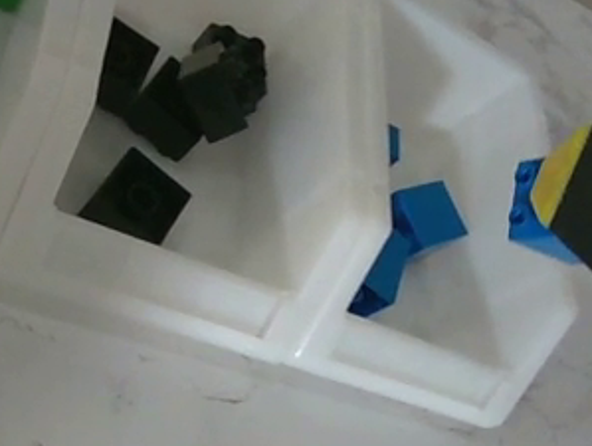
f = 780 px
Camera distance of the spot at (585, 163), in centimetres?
I'd estimate 25.2cm.
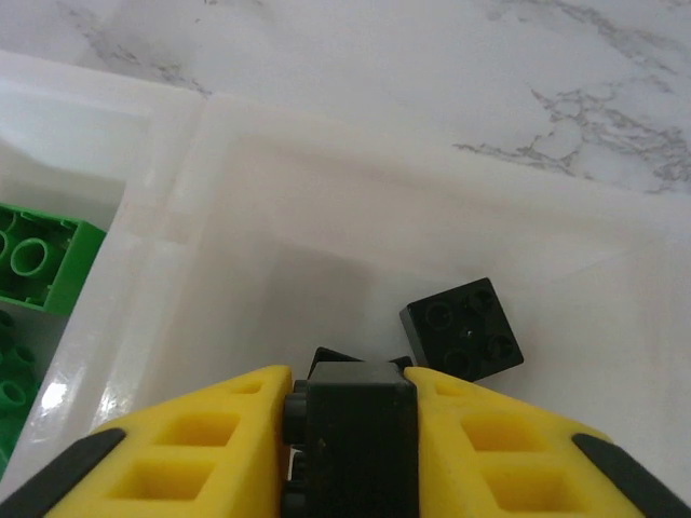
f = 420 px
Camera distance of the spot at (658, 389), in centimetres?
I'd estimate 9.1cm.
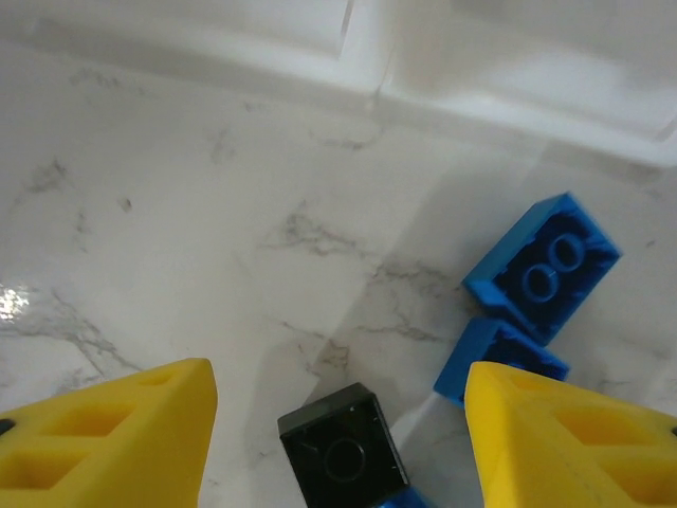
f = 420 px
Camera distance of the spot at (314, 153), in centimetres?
I'd estimate 15.8cm.
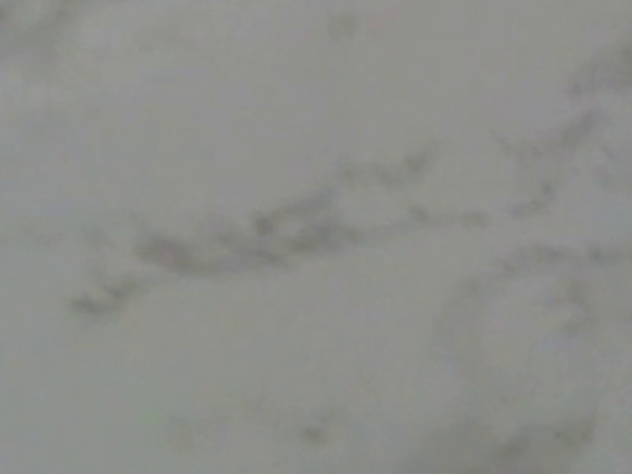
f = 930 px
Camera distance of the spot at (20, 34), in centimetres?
I'd estimate 27.0cm.
